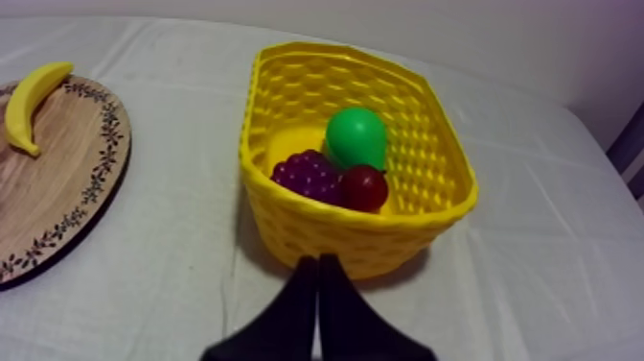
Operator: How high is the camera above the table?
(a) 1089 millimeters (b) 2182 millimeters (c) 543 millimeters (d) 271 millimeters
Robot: (d)
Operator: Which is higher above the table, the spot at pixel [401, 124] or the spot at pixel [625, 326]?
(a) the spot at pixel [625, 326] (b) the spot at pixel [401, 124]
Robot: (b)
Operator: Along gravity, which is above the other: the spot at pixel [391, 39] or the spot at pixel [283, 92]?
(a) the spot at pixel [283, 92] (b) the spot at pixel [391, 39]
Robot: (a)
